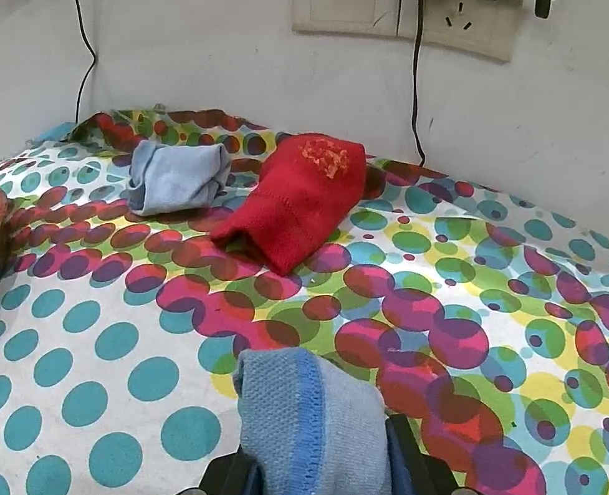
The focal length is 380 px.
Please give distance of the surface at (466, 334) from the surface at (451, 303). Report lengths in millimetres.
Roughly 22 millimetres.

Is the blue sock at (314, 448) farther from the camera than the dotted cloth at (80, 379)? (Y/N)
N.

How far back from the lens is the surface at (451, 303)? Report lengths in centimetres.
Roughly 19.0 centimetres.

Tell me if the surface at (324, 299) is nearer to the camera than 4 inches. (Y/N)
N.

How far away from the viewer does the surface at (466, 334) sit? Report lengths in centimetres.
Roughly 17.2 centimetres.

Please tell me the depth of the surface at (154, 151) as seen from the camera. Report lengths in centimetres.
Roughly 26.5 centimetres.

